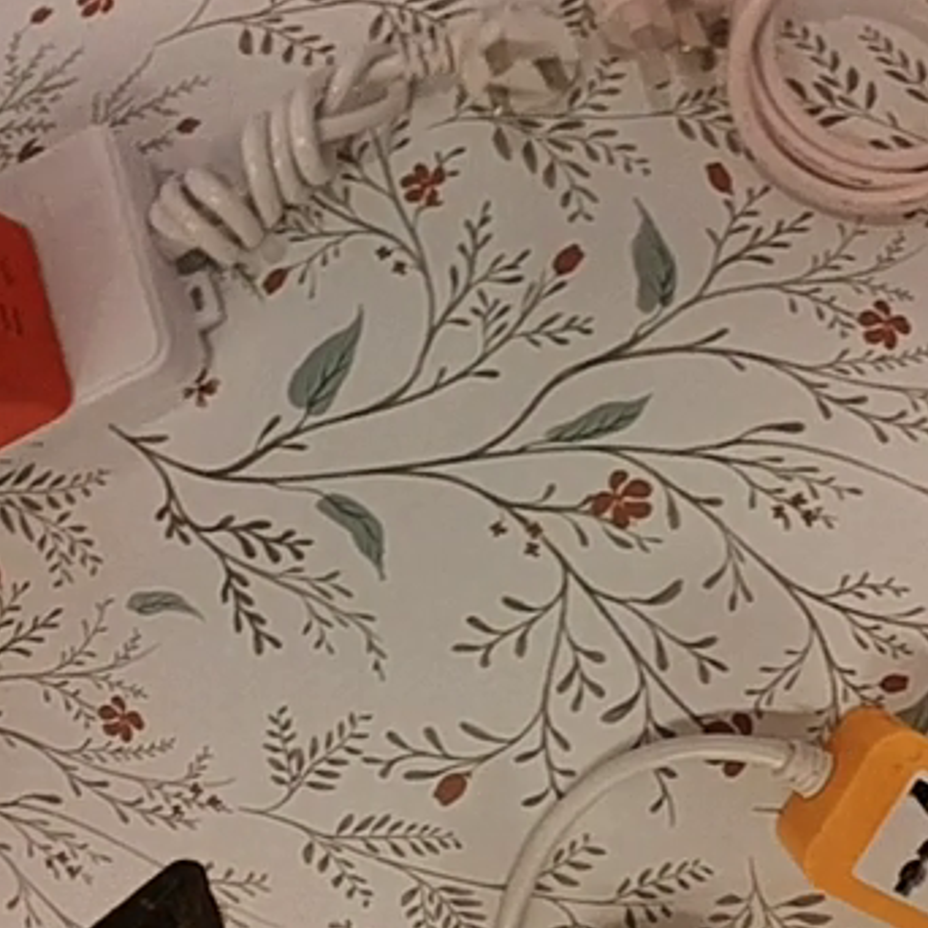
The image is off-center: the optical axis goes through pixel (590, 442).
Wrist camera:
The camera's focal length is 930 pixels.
**Question:** What would the camera-frame (x right, y down, z forward) coordinates of the orange power strip be, in inches, if you shifted the origin to the gripper's fingertips?
**Answer:** (3.2, 1.9, 4.9)

